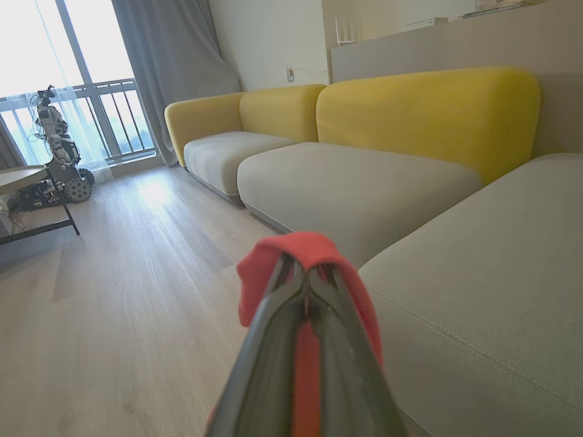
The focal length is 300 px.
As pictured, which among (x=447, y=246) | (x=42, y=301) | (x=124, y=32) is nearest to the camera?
(x=447, y=246)

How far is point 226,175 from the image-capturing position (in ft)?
6.249

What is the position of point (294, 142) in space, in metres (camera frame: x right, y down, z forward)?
(0.020, -0.510, 1.969)

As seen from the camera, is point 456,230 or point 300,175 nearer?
point 456,230

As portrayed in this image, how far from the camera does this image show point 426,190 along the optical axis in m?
0.938

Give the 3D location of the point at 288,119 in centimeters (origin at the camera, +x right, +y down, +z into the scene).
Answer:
(-2.2, -72.4, 215.5)

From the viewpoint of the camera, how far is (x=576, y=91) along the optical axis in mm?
980

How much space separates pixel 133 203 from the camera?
8.094 feet

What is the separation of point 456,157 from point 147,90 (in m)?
3.329

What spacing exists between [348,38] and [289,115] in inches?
27.94

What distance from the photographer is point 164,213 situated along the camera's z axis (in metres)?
2.140

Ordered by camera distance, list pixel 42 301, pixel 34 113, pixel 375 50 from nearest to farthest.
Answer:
pixel 42 301 < pixel 375 50 < pixel 34 113

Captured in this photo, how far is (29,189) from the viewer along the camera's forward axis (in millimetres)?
2745

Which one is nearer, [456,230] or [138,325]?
[456,230]

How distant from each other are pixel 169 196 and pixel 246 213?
0.945m

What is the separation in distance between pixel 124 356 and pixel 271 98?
1.969 meters

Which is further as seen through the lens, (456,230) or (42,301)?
(42,301)

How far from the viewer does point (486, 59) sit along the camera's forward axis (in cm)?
119.6

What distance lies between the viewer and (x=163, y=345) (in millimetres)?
1015

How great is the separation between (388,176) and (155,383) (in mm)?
981

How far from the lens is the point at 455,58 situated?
4.307ft

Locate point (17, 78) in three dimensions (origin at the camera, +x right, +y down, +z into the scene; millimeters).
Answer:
(-2561, -1308, 2784)

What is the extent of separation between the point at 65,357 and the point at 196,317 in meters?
0.441
